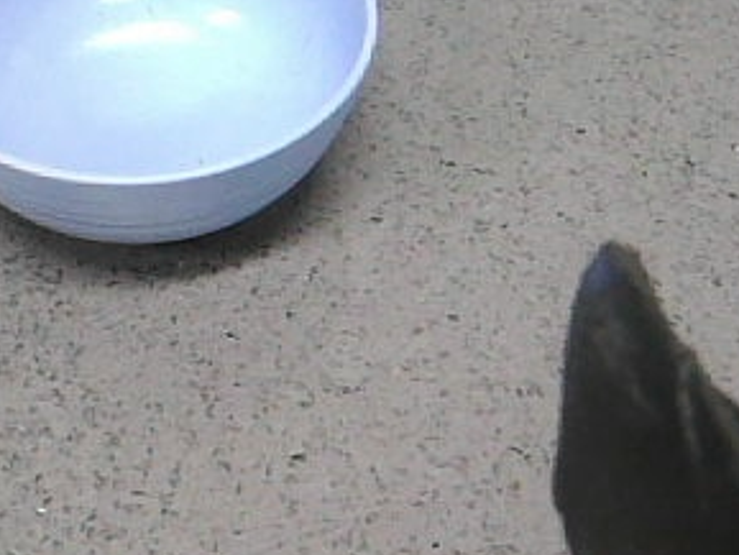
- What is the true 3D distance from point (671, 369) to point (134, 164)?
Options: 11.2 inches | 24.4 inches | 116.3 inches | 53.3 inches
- 11.2 inches
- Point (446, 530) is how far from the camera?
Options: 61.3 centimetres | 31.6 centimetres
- 31.6 centimetres
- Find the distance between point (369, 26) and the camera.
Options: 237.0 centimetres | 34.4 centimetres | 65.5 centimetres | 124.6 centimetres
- 34.4 centimetres
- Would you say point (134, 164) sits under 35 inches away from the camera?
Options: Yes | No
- Yes
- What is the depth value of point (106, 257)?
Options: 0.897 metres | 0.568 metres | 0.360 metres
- 0.360 metres
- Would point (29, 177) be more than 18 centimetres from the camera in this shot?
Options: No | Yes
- Yes
